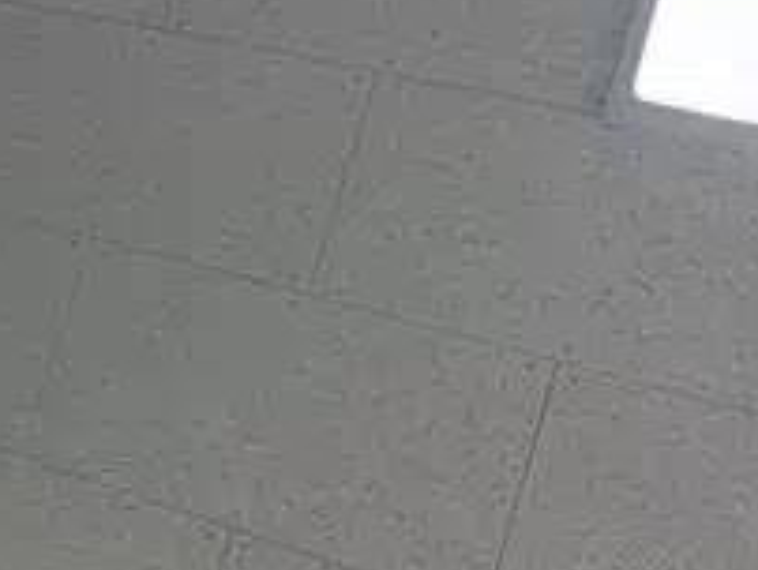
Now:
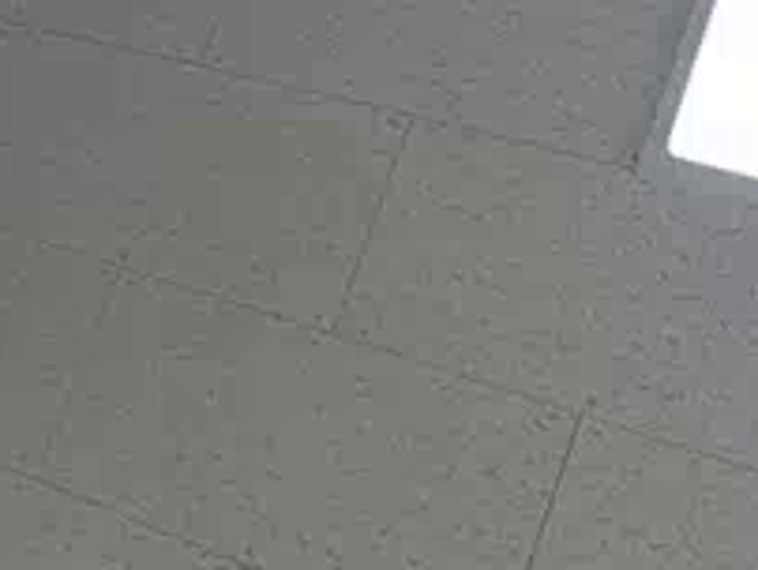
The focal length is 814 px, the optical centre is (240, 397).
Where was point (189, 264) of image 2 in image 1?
[162, 232]
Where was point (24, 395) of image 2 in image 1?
[3, 372]
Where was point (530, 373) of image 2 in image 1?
[507, 323]
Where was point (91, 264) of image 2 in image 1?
[63, 237]
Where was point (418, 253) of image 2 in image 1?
[390, 209]
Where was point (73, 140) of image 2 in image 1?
[38, 113]
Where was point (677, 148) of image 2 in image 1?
[643, 90]
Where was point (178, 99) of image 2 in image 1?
[142, 66]
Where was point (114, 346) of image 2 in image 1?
[91, 318]
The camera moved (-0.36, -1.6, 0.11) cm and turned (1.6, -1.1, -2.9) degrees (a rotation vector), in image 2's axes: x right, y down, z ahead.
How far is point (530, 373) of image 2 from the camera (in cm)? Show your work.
Match in image 1: (507, 323)
Lens distortion: small
With the camera's turn undone = (507, 323) rotated by (-1.6, 1.1, 2.9) degrees = (527, 359)
Shift in y = 359 - 373 = -14 px
Pixels from centre = 359 - 397 = -38 px
Depth = (focal length · move down - pixels from centre · move ahead) / shift = (814 · (-1.6) - (-38) · 0.11) / (-14) = (-1302.4 - (-4.18)) / (-14) = -1298.22 / (-14) = 92.7 cm
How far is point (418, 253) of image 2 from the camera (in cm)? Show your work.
Match in image 1: (390, 209)
Lens distortion: small
With the camera's turn undone = (390, 209) rotated by (-1.6, 1.1, 2.9) degrees = (414, 240)
Shift in y = 240 - 253 = -13 px
Pixels from centre = 240 - 397 = -157 px
Depth = (focal length · move down - pixels from centre · move ahead) / shift = (814 · (-1.6) - (-157) · 0.11) / (-13) = (-1302.4 - (-17.27)) / (-13) = -1285.13 / (-13) = 98.9 cm
